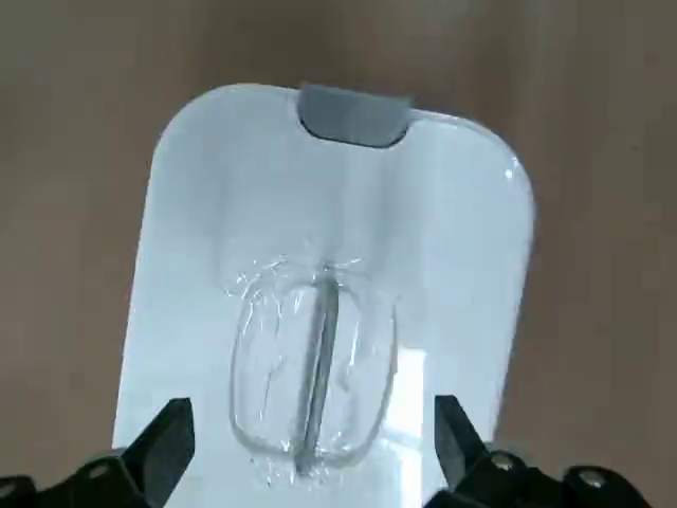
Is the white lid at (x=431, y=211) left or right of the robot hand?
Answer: right
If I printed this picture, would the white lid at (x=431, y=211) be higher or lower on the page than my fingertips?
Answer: higher
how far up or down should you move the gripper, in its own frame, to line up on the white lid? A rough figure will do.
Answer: 0.07 m up
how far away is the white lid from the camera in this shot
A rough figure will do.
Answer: ~0.25 m
